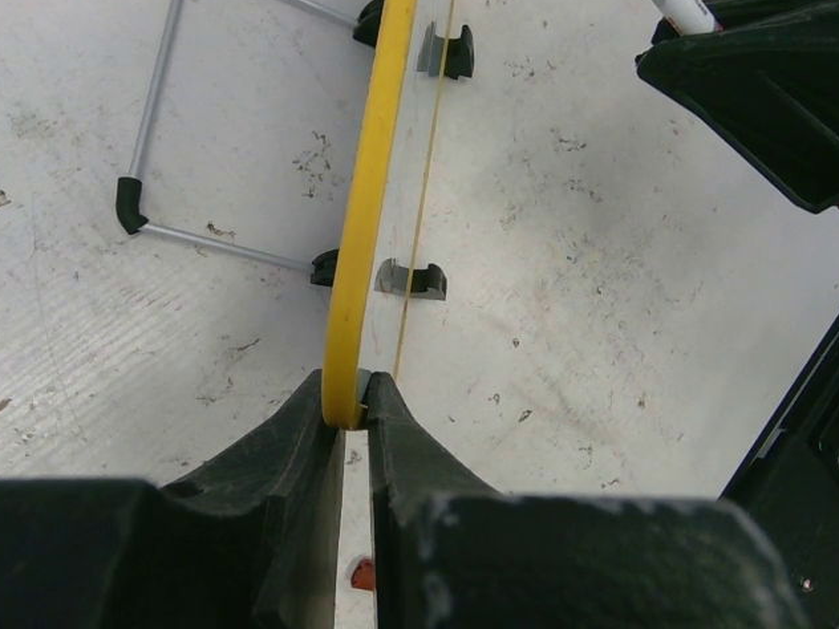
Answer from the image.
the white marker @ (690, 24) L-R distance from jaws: right: 0.111 meters
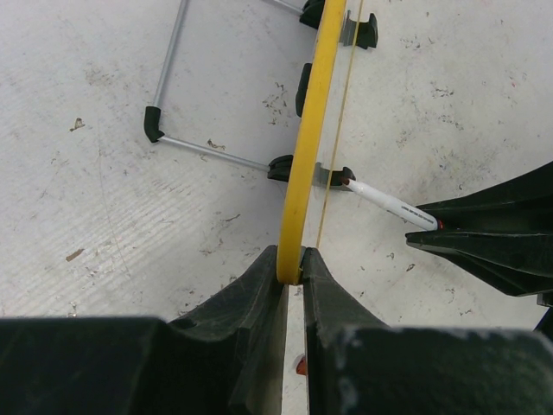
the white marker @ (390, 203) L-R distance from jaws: right: 0.056 meters
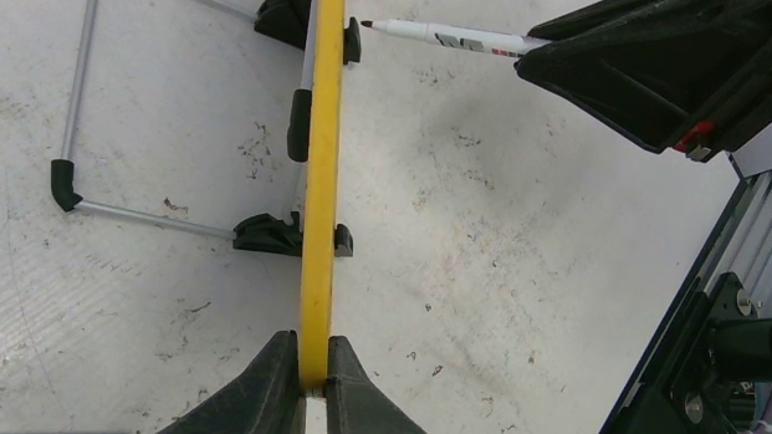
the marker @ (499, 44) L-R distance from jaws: right: 0.085 meters
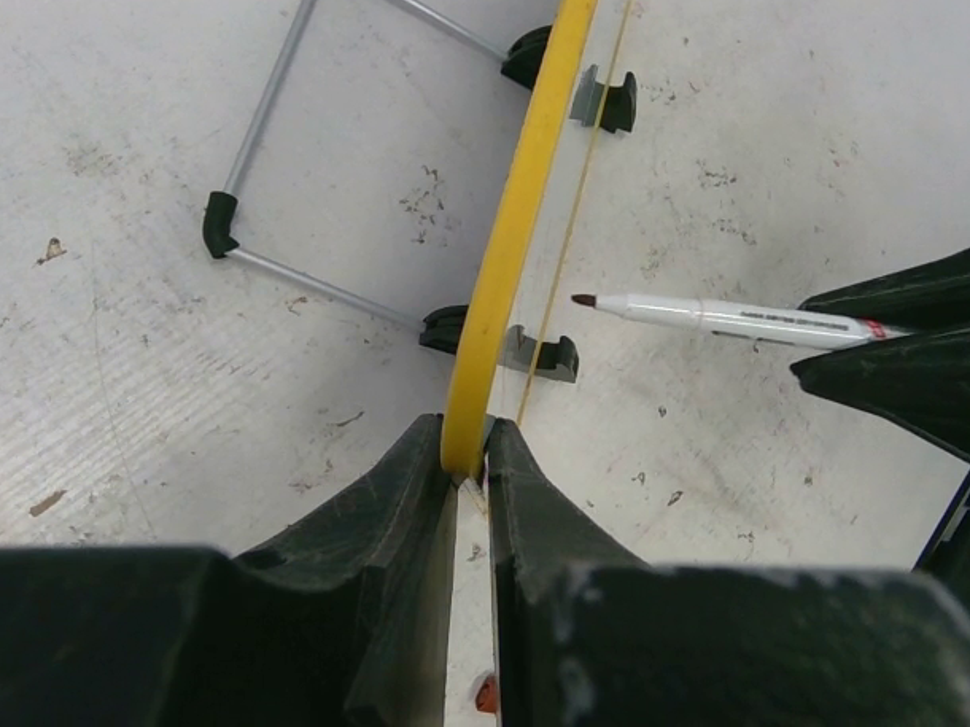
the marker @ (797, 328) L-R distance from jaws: right: 0.089 meters
